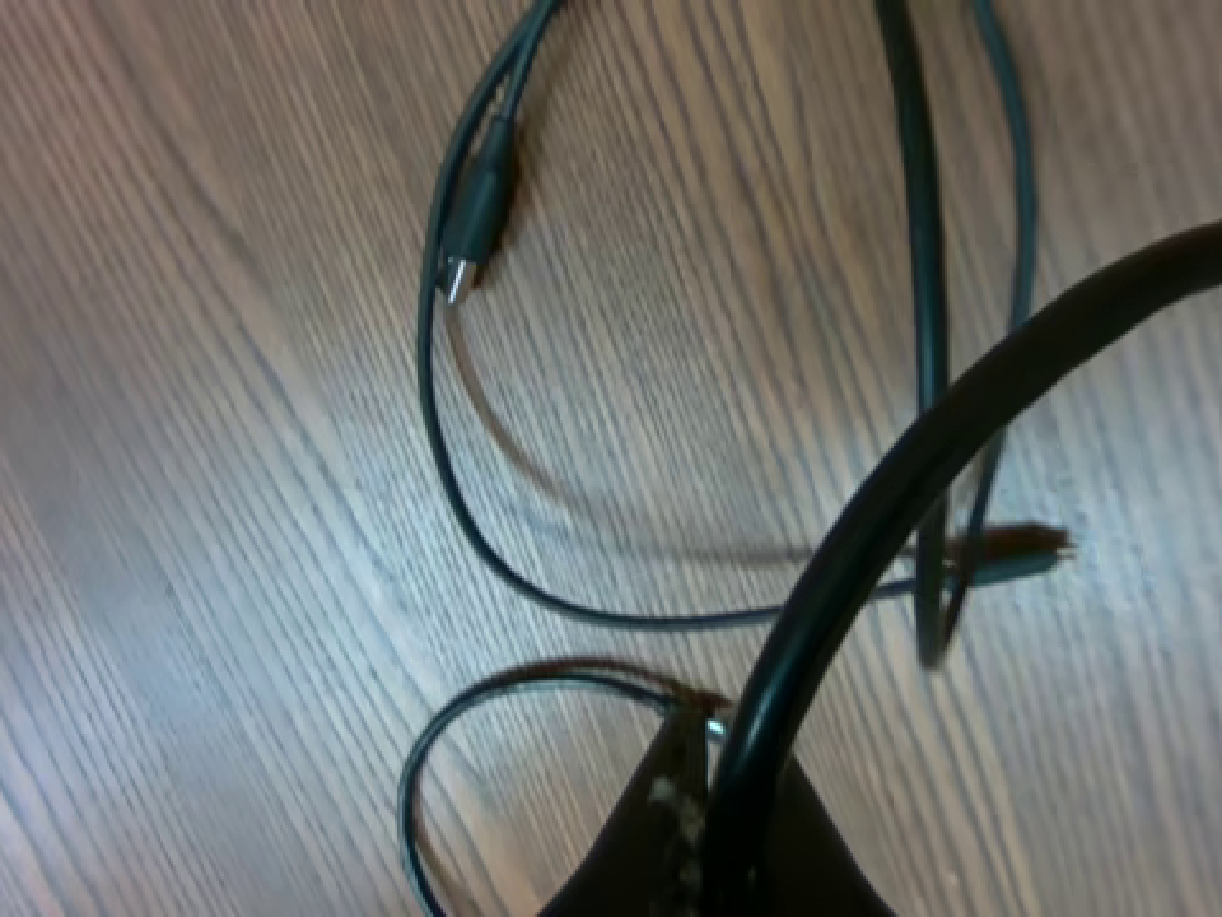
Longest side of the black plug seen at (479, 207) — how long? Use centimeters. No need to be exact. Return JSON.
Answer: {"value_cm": 5}
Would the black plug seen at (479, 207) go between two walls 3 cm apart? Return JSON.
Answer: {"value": true}
